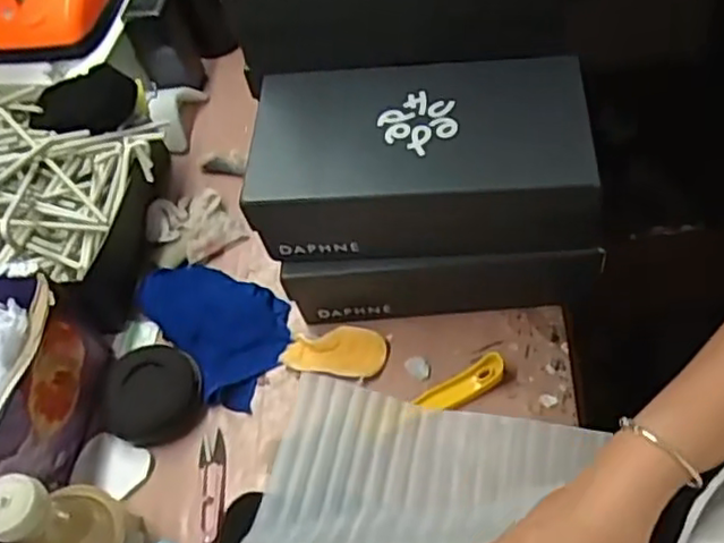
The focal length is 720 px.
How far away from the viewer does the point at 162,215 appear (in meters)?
0.824

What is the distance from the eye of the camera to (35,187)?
0.792 metres

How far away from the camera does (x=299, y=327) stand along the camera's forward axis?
75.0 centimetres

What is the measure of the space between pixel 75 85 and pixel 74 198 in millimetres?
120

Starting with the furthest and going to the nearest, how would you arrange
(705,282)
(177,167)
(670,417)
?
(705,282)
(177,167)
(670,417)

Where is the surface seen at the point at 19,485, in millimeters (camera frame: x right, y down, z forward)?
(-223, 140, 504)

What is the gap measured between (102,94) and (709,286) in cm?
94.4

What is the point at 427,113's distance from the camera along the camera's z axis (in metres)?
0.635

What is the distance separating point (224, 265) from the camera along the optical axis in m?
0.805

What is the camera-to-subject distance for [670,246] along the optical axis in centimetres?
109.6

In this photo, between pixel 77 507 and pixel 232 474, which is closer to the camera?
pixel 77 507

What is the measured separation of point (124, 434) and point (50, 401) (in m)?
0.077

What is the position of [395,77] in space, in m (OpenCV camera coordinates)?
(0.032, -0.177, 0.653)

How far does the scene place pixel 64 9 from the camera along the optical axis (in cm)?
82.8

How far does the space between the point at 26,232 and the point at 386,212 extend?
376 mm

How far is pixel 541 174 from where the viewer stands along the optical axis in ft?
1.892

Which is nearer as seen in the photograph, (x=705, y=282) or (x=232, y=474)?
(x=232, y=474)

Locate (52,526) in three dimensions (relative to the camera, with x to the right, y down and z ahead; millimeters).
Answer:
(-215, 178, 536)

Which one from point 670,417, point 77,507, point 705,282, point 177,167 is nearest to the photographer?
point 670,417

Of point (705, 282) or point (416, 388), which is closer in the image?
point (416, 388)

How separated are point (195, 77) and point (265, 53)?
32.0 cm

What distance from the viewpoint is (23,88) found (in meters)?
0.828

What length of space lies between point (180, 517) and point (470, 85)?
1.525ft
